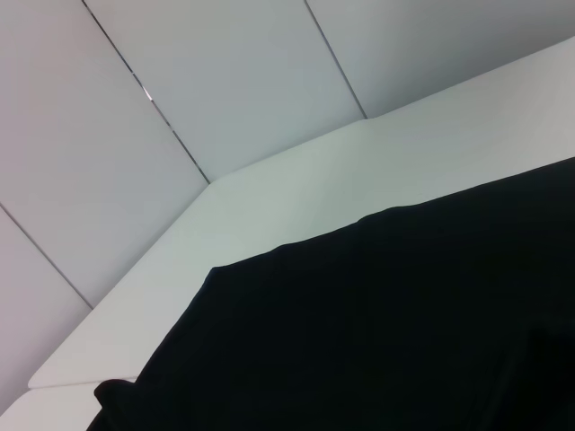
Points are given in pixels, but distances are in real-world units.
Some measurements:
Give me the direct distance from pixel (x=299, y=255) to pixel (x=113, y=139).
That's roughly 55 centimeters.
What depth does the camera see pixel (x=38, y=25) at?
The camera is 96 centimeters from pixel (x=38, y=25).
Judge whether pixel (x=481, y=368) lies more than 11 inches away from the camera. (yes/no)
yes
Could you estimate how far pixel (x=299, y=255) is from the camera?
Depth: 66 centimeters.
